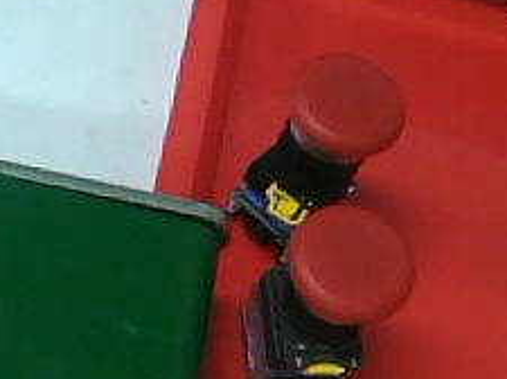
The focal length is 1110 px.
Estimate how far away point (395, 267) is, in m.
0.321
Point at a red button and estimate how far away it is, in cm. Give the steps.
Location: (348, 260)
Edges: (306, 224), (393, 312)
Span in pixels = sqrt((393 - 306)^2 + (312 - 224)^2) = 124 px
Real span: about 3.5 cm
Depth = focal length * real span / span in pixels = 1110 * 3.5 / 124 = 31.3 cm
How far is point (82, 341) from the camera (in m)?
0.307
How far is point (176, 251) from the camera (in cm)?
32.3
